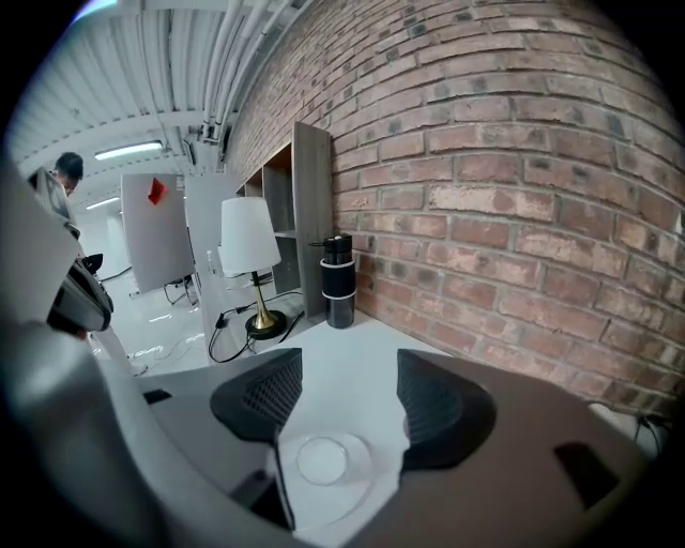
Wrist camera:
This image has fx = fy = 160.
Question: depth of the spot at x=231, y=307
(in m) Roughly is fine.
Answer: The camera is 0.58 metres from the spot at x=231, y=307.

Question: How far does the camera sit from the spot at x=374, y=263 (m)? Roughly is fine.
Answer: It's 0.45 metres away.

Question: depth of the spot at x=219, y=146
(in m) Roughly is fine.
Answer: It's about 2.11 metres away.

Question: between the spot at x=487, y=264 and the spot at x=380, y=234 which is further from camera
Answer: The spot at x=380, y=234 is the farther one.

Question: What is the depth value of the spot at x=427, y=348 (m)? Roughly is fine.
Answer: Roughly 0.36 metres from the viewpoint.

Question: What distance is the spot at x=385, y=237 from the camera at (m)? Roughly is fine.
Answer: Close to 0.40 metres.

